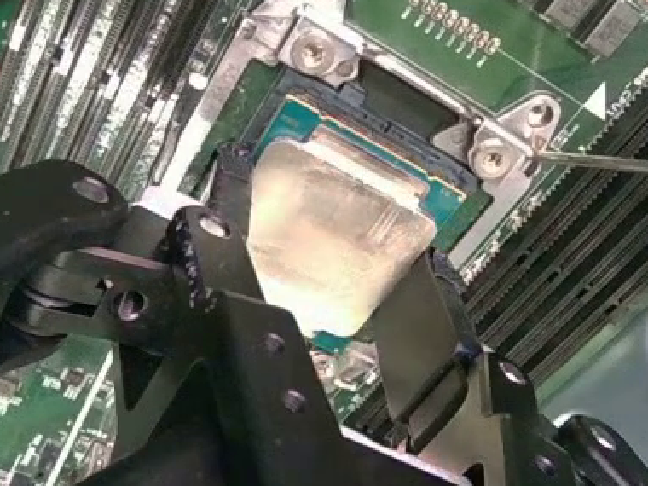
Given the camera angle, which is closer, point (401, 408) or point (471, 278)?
point (401, 408)

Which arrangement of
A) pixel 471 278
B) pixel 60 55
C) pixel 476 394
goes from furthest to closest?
pixel 471 278 > pixel 60 55 > pixel 476 394

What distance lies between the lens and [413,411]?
0.129m

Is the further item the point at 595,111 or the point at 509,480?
the point at 595,111

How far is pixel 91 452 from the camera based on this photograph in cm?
20.3

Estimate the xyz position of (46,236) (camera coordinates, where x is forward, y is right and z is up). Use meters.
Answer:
(0.089, -0.037, 0.001)

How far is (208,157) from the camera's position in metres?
0.152

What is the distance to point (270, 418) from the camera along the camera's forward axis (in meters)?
0.073

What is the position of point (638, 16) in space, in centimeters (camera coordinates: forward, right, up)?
(13.7, 6.1, 4.4)

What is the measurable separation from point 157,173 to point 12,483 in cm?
12.5

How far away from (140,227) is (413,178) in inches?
2.44

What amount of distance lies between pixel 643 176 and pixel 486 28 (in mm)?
51

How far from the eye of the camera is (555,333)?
185mm

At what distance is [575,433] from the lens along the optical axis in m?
0.113

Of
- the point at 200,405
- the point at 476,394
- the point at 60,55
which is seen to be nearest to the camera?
the point at 200,405

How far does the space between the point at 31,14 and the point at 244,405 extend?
99mm

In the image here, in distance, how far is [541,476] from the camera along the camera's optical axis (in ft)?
0.301

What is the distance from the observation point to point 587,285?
17.7 centimetres

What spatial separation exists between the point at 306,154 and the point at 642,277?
97 mm

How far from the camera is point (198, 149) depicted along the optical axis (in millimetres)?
151

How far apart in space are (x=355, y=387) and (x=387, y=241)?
2.36 inches

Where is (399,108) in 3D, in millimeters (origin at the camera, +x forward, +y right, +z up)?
(148, 16, 29)

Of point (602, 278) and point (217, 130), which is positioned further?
point (602, 278)
